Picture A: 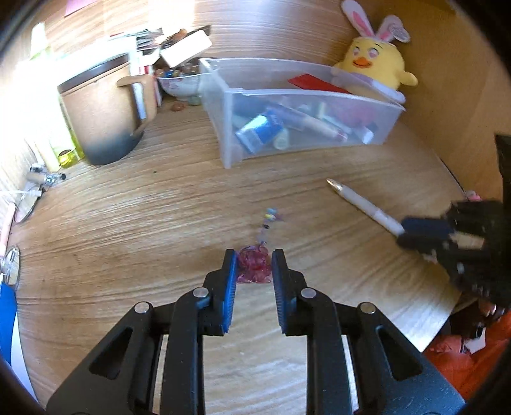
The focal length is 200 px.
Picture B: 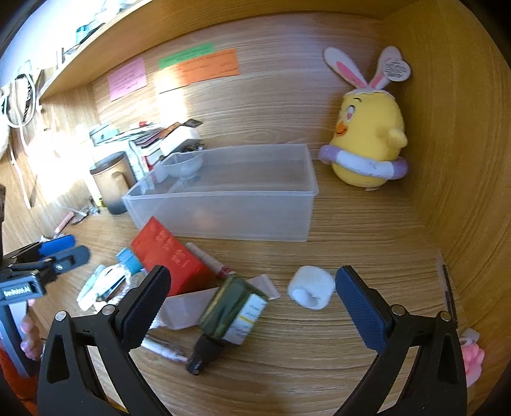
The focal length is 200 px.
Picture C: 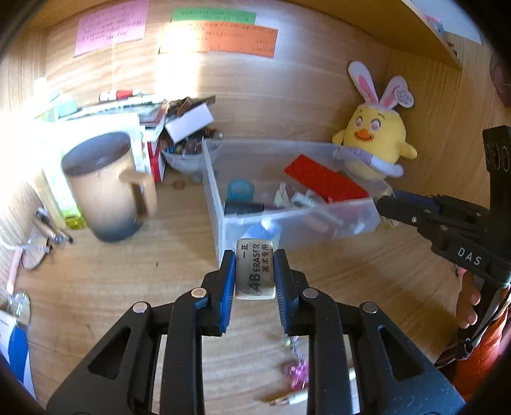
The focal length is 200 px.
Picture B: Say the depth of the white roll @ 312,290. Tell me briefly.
149 mm or so.
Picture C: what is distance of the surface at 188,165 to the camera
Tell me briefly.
287 mm, roughly.
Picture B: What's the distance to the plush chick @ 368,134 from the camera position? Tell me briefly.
Estimated at 242 mm.
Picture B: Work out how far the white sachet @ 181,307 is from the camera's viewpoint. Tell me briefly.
Close to 158 mm.
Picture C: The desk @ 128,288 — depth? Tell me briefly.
About 162 mm from the camera.
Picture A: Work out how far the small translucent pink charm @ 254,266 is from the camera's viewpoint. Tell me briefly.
It's roughly 117 mm from the lens.
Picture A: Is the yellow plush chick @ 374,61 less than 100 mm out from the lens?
no
